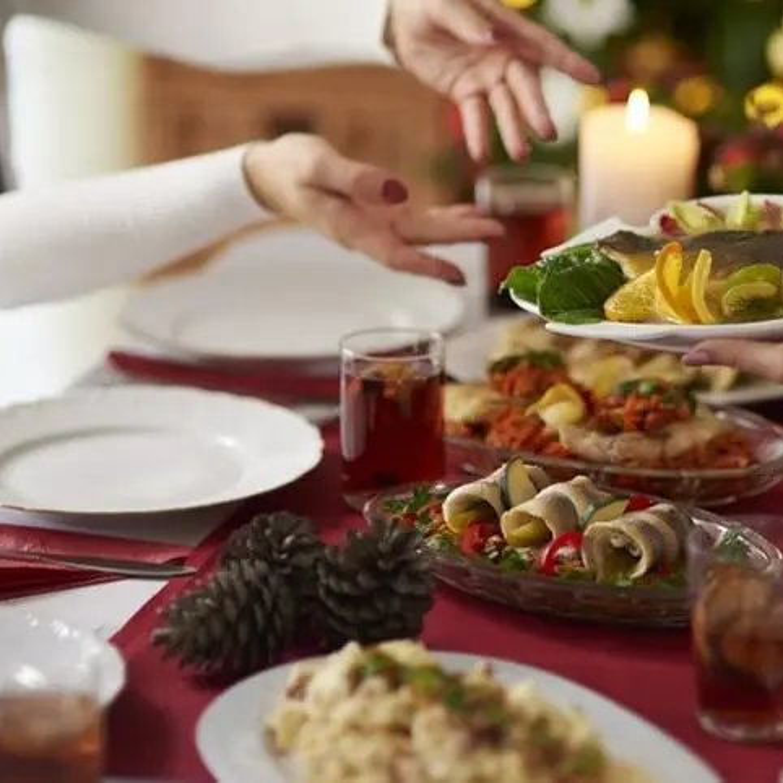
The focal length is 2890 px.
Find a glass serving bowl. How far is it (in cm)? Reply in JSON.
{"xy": [572, 590], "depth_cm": 178.0}
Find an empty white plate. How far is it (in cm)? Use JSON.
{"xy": [124, 452], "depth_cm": 210.8}
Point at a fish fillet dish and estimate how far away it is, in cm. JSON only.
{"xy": [723, 265], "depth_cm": 190.2}
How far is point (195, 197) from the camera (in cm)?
226.8
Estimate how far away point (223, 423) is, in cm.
215.3
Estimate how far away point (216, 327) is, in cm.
243.0
